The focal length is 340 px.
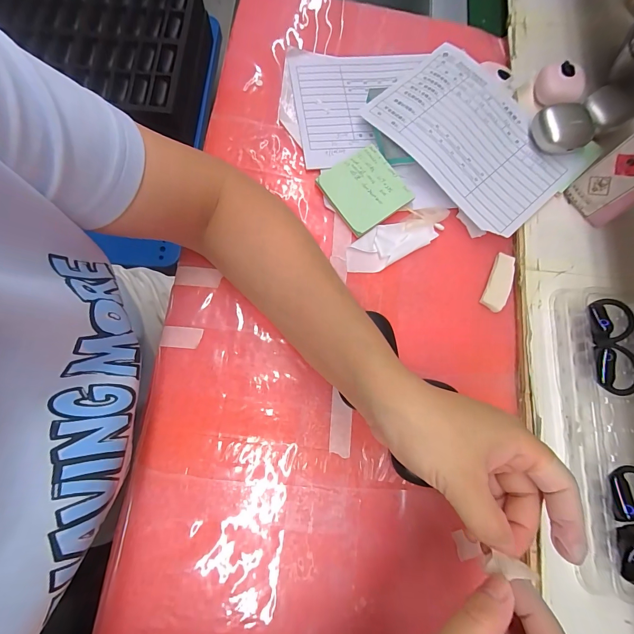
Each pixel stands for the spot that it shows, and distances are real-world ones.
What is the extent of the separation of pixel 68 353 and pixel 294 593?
10.04 inches

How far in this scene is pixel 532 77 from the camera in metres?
0.39

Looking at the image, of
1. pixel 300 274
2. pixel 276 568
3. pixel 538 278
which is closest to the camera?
pixel 300 274

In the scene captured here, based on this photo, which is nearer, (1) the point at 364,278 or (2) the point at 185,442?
(2) the point at 185,442

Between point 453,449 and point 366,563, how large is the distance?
6.87 inches

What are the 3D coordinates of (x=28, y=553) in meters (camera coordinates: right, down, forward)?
(-0.148, 0.121, 0.172)

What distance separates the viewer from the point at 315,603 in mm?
276

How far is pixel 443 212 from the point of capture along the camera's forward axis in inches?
14.33

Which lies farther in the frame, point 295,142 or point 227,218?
point 295,142

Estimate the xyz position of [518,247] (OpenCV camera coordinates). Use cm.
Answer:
(21.3, -7.4, 35.5)

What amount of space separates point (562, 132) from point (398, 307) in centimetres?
24.6

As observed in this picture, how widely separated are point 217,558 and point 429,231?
36.3 centimetres

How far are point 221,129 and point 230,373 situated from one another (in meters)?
0.27

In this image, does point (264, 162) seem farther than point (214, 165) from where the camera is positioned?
Yes

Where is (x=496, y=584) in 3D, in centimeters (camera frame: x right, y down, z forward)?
(10.2, 15.1, 19.0)

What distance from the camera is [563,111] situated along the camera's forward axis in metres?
0.34

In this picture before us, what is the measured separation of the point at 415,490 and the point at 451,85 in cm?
42.3

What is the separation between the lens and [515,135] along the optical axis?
0.37 meters

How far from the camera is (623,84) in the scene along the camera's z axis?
0.38m

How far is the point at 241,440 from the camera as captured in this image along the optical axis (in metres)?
0.30

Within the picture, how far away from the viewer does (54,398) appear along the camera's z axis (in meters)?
0.21

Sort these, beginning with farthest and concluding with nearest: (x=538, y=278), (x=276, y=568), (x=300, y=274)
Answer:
(x=538, y=278)
(x=276, y=568)
(x=300, y=274)

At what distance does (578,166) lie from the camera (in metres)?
0.36
